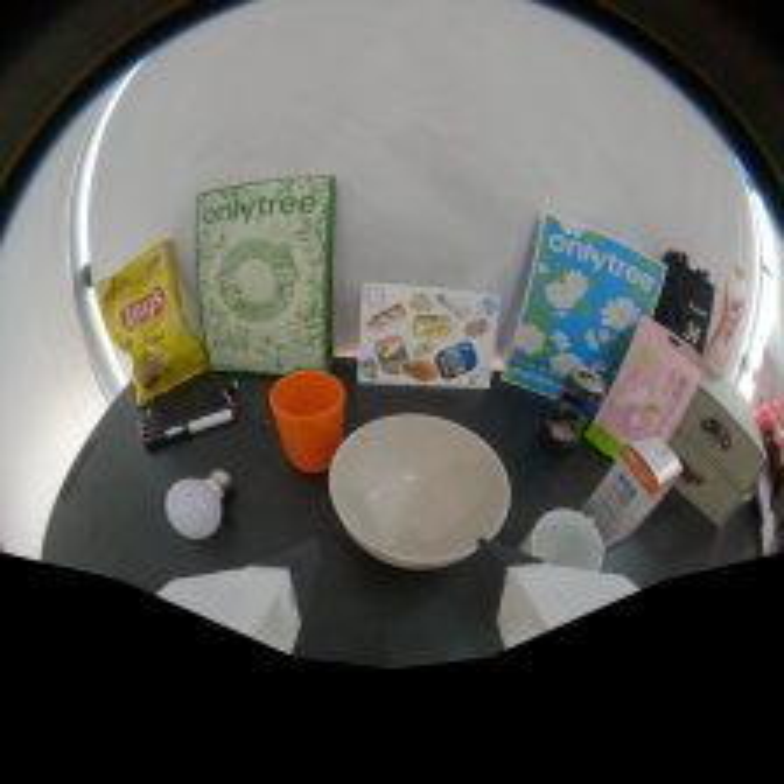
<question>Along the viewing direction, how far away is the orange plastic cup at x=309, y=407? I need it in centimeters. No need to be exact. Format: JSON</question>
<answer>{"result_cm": 34}</answer>
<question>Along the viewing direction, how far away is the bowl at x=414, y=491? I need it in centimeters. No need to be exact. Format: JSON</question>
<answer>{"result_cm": 30}</answer>
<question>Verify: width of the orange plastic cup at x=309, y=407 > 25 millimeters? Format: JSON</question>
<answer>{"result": true}</answer>
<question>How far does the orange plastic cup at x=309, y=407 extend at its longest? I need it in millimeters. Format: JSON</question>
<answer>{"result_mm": 104}</answer>
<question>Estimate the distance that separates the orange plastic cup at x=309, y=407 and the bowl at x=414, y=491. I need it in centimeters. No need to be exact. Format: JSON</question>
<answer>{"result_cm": 15}</answer>
